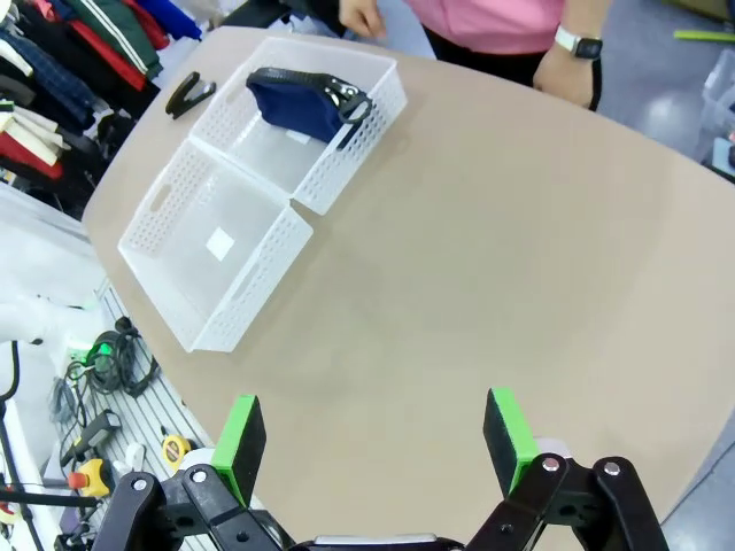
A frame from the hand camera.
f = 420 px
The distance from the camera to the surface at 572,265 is 0.375 m.
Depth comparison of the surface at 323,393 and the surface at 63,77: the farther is the surface at 63,77.
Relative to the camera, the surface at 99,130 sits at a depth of 2.462 m.
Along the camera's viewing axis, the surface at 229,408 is 0.498 m out.
